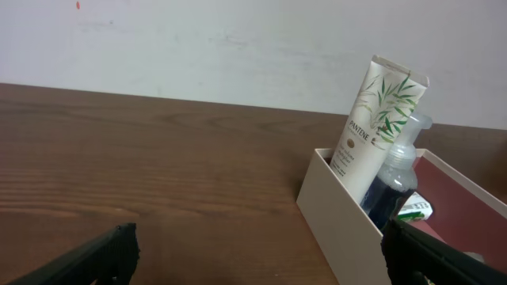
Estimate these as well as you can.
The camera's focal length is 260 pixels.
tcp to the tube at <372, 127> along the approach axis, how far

Moving straight along its axis, the tool tip reaches the level of the tube at <372, 127> after 159 mm.

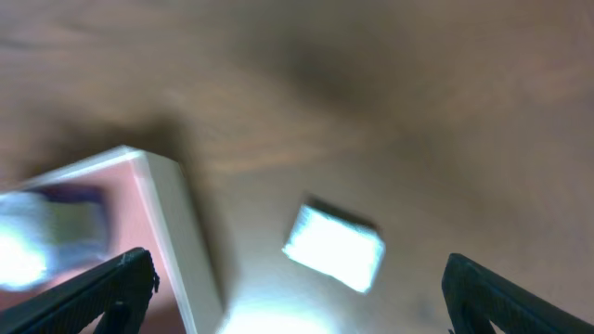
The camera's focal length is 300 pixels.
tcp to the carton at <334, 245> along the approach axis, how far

Moving straight along its axis, the tool tip reaches the level of the carton at <334, 245> after 198 mm.

